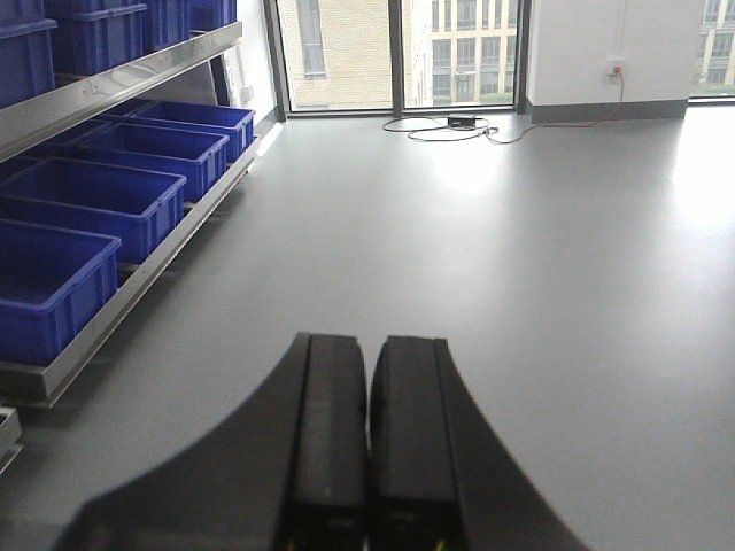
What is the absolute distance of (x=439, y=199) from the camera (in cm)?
252.3

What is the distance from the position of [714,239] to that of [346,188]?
1508 mm

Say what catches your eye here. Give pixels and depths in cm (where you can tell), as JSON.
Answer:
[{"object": "windows", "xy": [402, 52]}, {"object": "grey floor", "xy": [574, 264], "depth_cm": 195.6}, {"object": "steel rack", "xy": [72, 359], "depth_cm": 135.3}, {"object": "black cable", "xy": [454, 132]}]

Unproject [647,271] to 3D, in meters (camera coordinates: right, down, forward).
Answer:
(0.966, 0.072, 1.881)

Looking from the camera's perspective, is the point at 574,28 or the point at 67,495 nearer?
the point at 67,495

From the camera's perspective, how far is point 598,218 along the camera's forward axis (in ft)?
7.39

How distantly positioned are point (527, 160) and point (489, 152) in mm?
225

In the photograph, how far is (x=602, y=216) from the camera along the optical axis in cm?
226.2

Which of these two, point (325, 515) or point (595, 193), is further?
point (595, 193)

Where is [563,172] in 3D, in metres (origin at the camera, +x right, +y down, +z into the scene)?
(0.995, -0.367, 2.706)

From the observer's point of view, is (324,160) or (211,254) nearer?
(211,254)

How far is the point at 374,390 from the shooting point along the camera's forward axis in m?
0.11

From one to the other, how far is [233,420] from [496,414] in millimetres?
1360

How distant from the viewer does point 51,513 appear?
3.822 ft

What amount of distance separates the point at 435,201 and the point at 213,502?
2.48 m

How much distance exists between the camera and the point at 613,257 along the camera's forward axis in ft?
6.49

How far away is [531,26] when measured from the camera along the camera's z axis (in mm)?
3360

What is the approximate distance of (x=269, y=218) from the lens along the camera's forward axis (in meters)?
2.46
